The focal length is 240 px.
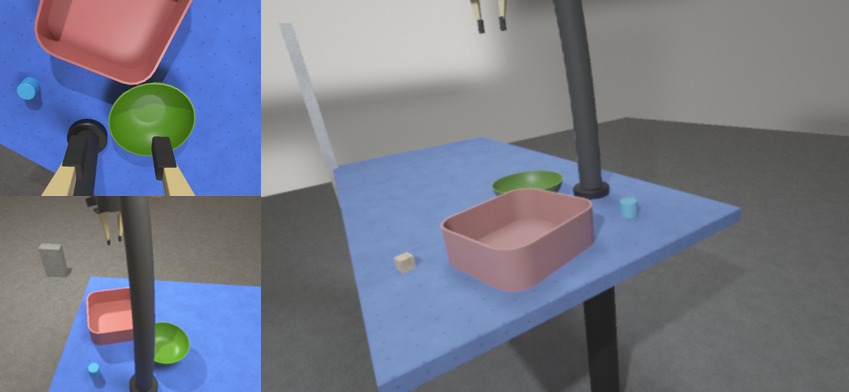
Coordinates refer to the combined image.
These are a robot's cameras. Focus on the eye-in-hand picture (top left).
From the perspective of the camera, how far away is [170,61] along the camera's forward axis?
1.564ft

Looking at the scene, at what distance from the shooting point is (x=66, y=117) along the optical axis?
1.731 ft

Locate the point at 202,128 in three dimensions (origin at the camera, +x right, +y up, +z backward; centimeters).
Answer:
(16.5, -7.0, -55.6)

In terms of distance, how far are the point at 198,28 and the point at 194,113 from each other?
16.0 cm

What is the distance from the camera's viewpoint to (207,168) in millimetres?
613

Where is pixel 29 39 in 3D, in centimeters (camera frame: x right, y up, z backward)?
(-18.8, 10.8, -44.5)

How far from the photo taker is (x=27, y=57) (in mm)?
461

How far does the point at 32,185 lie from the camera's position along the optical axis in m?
1.64

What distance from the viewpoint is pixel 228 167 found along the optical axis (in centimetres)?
61.5

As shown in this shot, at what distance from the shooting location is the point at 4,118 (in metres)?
0.52

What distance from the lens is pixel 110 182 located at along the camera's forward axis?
62.5 centimetres

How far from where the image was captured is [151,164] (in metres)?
0.60

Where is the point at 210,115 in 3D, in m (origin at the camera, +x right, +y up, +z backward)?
(0.177, -0.039, -0.540)
